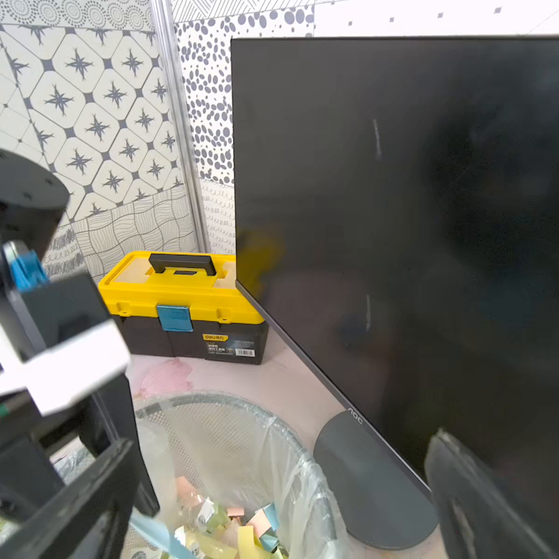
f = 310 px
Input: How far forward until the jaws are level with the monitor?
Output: ~0.16 m
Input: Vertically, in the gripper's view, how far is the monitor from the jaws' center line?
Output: up by 0.04 m
